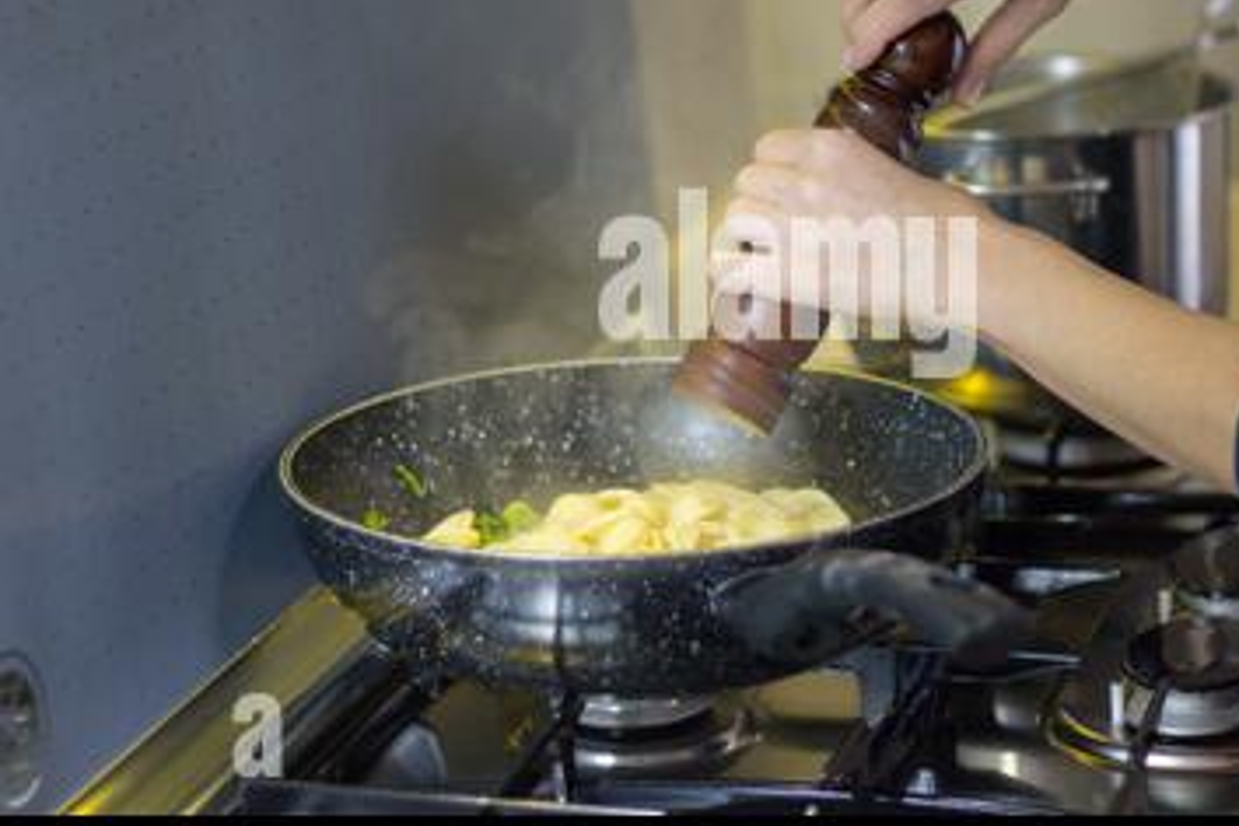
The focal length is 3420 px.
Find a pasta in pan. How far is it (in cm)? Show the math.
Location: (645, 523)
Edge pixels: (425, 537), (845, 512)
Size in the image = √((845 − 425)² + (537 − 512)²) = 421 px
Actual size ≈ 18.0 cm
Distance = focal length × actual size ÷ size in the image = 3420 × 18.0 ÷ 421 = 146.2 cm
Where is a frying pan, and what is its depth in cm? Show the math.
Location: (645, 593)
Edge pixels: (302, 516), (1023, 614)
Size in the image = √((1023 − 302)² + (614 − 516)²) = 728 px
Actual size ≈ 28.9 cm
Distance = focal length × actual size ÷ size in the image = 3420 × 28.9 ÷ 728 = 135.8 cm
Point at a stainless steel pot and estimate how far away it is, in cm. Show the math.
Location: (1090, 194)
Edge pixels: (897, 372), (1198, 71)
Size in the image = √((1198 − 897)² + (372 − 71)²) = 426 px
Actual size ≈ 21.5 cm
Distance = focal length × actual size ÷ size in the image = 3420 × 21.5 ÷ 426 = 172.6 cm
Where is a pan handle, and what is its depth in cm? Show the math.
Location: (866, 593)
Edge pixels: (719, 600), (1034, 621)
Size in the image = √((1034 − 719)² + (621 − 600)²) = 316 px
Actual size ≈ 11.5 cm
Distance = focal length × actual size ÷ size in the image = 3420 × 11.5 ÷ 316 = 124.5 cm
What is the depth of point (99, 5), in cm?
138.7
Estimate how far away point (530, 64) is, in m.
1.757
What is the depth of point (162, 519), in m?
1.443
